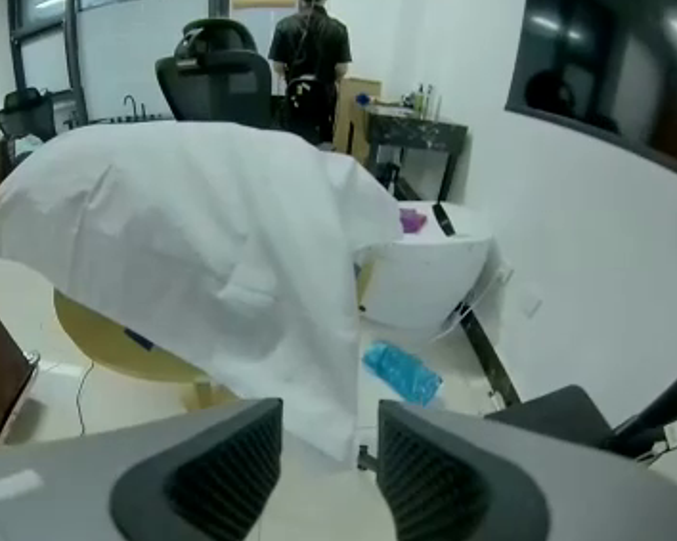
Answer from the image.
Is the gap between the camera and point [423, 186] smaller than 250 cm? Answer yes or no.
yes

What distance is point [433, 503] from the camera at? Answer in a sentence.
The distance between the lens and point [433, 503] is 7 cm.

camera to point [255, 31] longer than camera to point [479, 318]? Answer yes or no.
yes

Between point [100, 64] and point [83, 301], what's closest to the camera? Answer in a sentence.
In the depth comparison of point [100, 64] and point [83, 301], the closer one is point [83, 301].

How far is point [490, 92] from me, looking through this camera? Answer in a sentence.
As far as I can tell, point [490, 92] is 108 cm from the camera.

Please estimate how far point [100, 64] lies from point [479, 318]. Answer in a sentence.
The Euclidean distance from point [100, 64] to point [479, 318] measures 393 cm.

